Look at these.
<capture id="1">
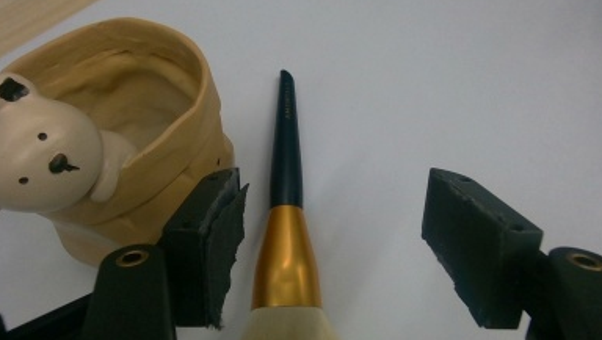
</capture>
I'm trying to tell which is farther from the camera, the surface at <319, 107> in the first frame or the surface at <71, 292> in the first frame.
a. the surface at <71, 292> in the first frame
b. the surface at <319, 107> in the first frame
b.
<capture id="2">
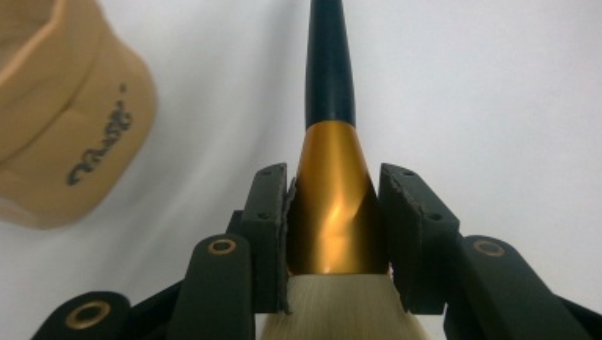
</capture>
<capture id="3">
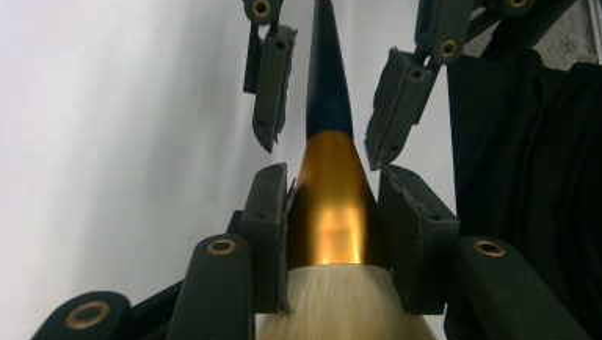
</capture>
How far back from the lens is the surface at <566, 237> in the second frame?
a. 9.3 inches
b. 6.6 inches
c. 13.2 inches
b.
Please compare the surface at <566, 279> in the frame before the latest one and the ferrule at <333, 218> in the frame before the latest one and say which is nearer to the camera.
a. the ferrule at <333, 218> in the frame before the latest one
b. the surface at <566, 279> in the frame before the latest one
a.
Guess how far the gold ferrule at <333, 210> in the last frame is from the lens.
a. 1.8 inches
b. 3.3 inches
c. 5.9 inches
b.
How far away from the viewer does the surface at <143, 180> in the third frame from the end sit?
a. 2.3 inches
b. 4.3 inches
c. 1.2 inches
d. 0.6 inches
b.
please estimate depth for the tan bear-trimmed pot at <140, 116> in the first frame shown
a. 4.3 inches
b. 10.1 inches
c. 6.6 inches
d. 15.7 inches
c.
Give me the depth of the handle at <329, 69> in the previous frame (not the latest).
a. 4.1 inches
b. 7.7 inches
a.
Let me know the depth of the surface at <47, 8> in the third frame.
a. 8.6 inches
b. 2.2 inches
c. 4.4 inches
a.
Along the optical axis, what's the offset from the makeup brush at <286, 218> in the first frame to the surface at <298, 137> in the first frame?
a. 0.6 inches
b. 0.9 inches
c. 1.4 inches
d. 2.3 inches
c.
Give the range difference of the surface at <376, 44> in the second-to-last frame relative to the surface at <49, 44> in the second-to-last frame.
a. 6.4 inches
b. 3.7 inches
b.
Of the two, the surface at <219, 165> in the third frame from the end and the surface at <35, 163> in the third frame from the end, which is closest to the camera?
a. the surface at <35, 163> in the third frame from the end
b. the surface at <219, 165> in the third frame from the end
a.
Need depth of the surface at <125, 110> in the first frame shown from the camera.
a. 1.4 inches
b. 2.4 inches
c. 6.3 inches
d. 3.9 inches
c.
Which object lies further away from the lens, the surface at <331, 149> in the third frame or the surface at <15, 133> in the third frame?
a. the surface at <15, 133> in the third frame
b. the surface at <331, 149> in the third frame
a.
